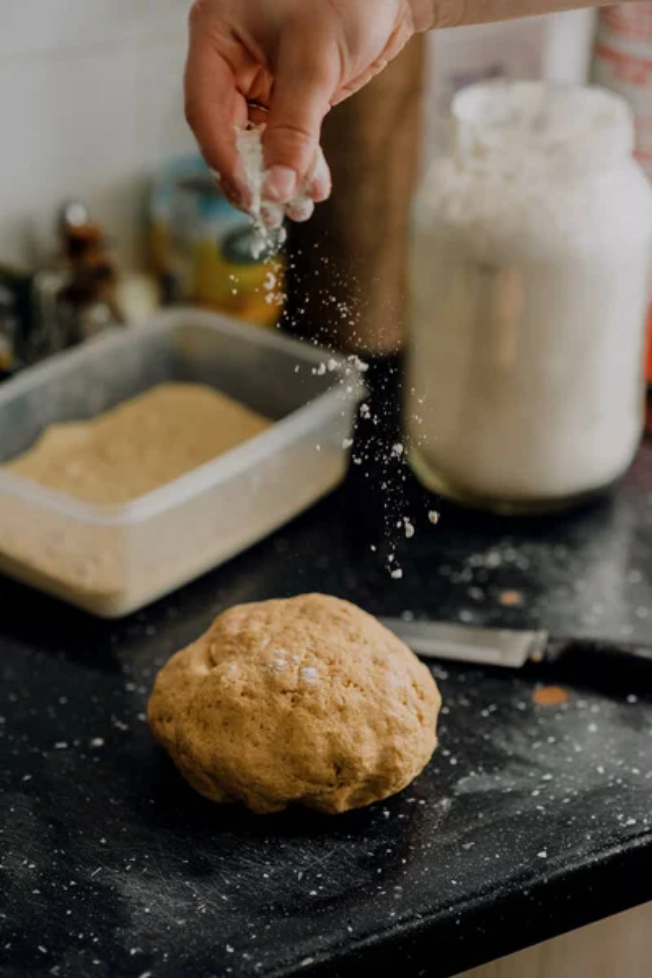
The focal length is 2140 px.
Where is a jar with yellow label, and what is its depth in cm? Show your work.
Location: (211, 248)
Edges: (160, 176), (268, 325)
Apparent span = sqrt((268 - 160)^2 + (325 - 176)^2) = 184 px
Real span: about 10.9 cm
Distance = focal length * real span / apparent span = 2140 * 10.9 / 184 = 126.8 cm
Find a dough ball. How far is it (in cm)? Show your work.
Location: (295, 706)
Edges: (149, 706), (436, 713)
Apparent span = sqrt((436 - 149)^2 + (713 - 706)^2) = 287 px
Real span: about 12.1 cm
Distance = focal length * real span / apparent span = 2140 * 12.1 / 287 = 90.2 cm
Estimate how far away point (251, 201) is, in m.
0.822
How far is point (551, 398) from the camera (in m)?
1.089
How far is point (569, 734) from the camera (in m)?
0.964
